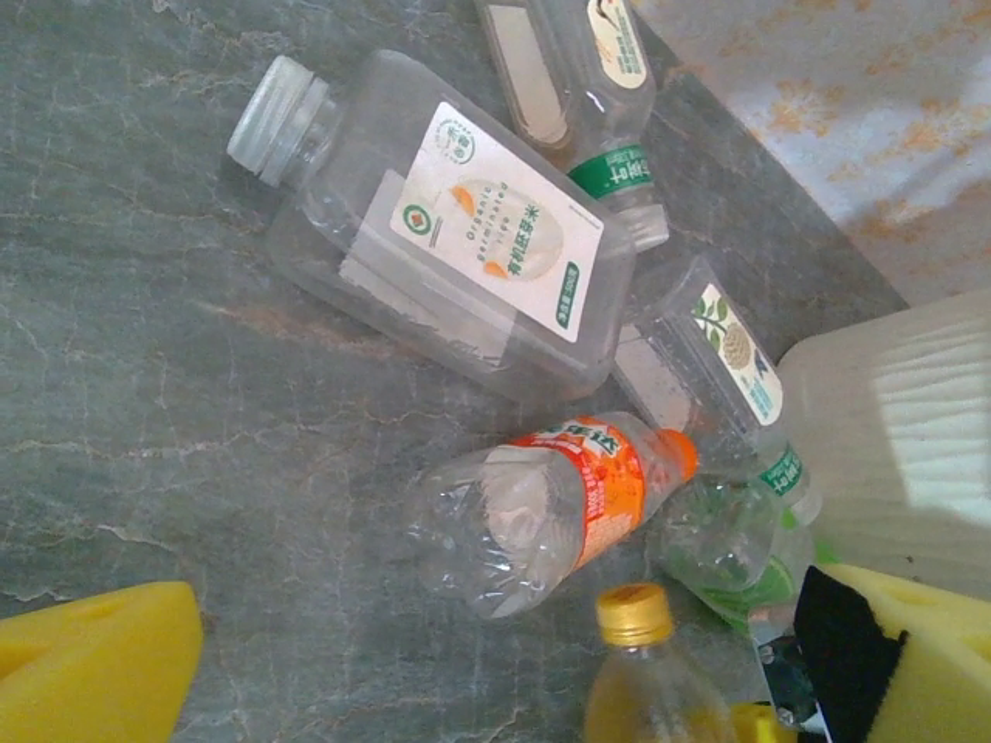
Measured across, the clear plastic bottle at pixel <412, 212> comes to 93 mm.
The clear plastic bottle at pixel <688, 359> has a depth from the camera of 284 mm.
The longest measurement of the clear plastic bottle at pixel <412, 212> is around 160 mm.
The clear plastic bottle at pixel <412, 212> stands 53 mm high.
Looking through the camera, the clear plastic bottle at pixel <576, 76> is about 275 mm away.
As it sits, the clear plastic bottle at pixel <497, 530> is 60 mm tall.
